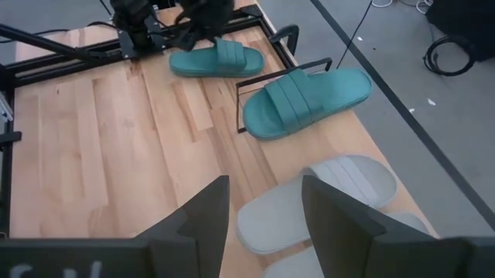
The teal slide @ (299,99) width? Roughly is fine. Best guess: 99 mm.
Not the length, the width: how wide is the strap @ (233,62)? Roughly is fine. About 69 mm across.
